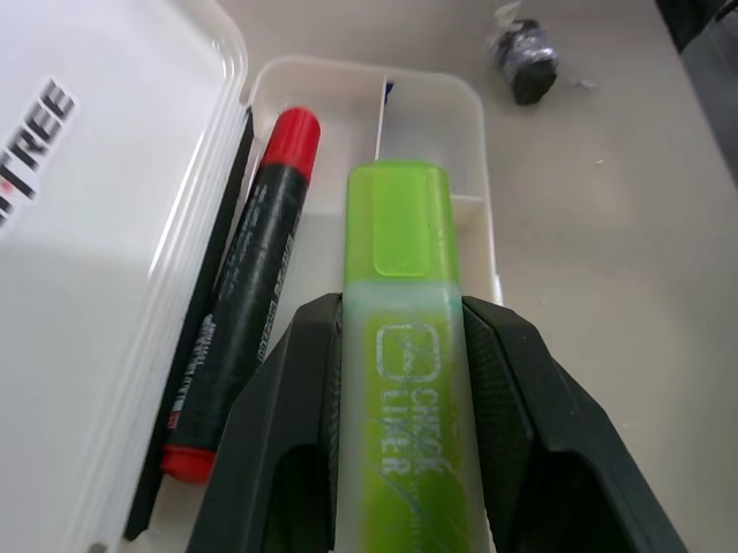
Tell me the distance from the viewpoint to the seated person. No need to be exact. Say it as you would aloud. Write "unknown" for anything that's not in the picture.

unknown

